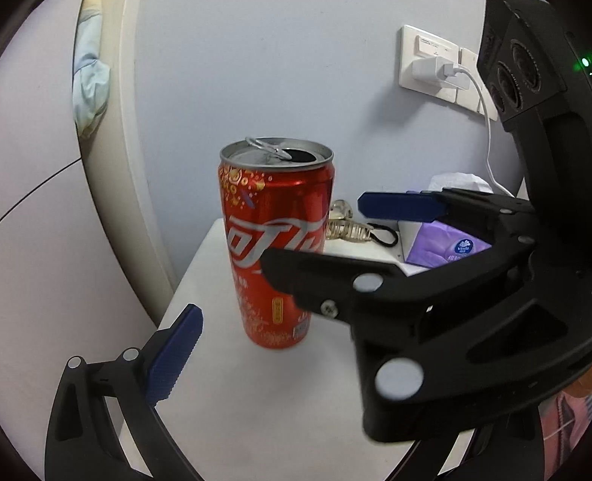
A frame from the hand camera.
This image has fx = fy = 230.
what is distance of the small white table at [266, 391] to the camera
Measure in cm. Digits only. 16.3
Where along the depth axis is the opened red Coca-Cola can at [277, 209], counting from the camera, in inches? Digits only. 4.5
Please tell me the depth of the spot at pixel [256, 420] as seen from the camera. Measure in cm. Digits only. 14.0
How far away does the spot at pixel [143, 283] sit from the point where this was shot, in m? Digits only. 0.328
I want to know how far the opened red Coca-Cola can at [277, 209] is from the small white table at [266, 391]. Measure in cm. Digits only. 15.0
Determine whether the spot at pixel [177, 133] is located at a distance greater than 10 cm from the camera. yes
